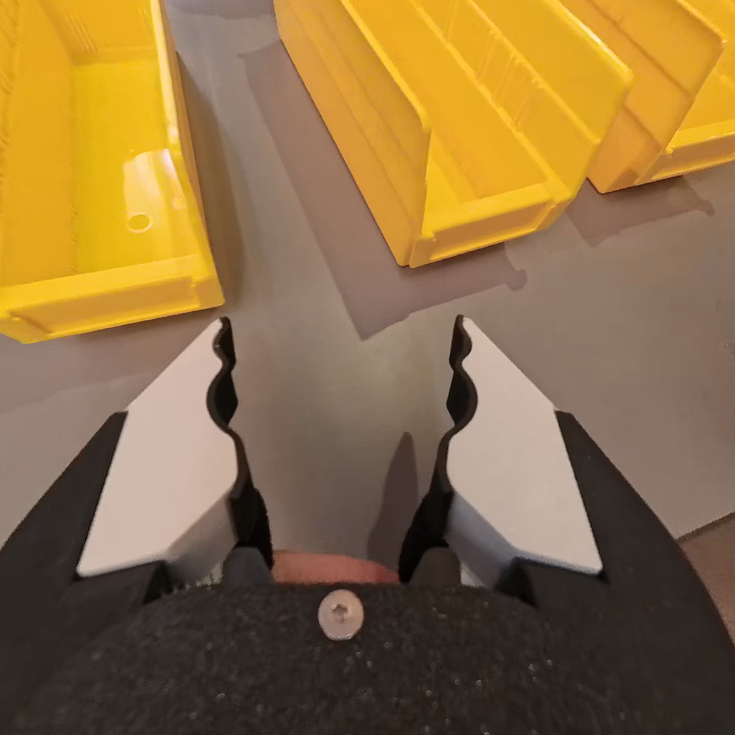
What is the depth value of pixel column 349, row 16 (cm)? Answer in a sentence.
Seen from the camera, pixel column 349, row 16 lies at a depth of 16.6 centimetres.
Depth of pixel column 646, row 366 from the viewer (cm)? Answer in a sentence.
The image puts pixel column 646, row 366 at a depth of 23.3 centimetres.
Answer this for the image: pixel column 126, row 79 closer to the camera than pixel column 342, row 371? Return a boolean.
False
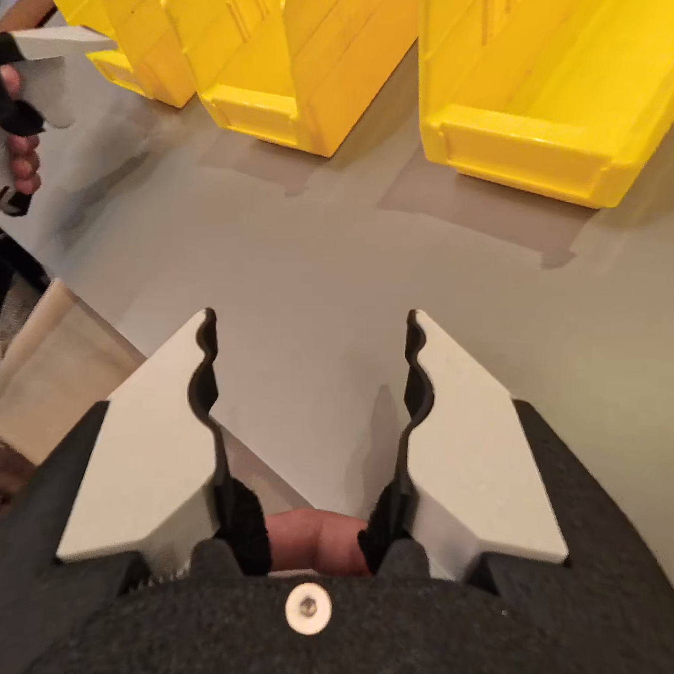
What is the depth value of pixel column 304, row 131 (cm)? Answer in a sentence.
Seen from the camera, pixel column 304, row 131 lies at a depth of 24.0 centimetres.
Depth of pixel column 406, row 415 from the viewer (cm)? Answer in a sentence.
The image puts pixel column 406, row 415 at a depth of 19.4 centimetres.
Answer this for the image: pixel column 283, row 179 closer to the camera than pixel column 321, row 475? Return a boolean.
False
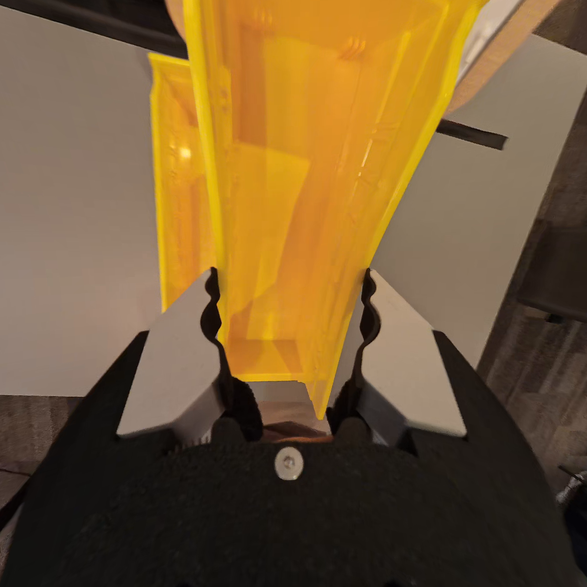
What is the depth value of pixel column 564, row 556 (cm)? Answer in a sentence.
Seen from the camera, pixel column 564, row 556 lies at a depth of 4.1 centimetres.
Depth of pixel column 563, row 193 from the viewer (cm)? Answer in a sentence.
The image puts pixel column 563, row 193 at a depth of 122.5 centimetres.
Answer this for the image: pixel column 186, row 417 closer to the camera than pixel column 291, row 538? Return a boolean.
False
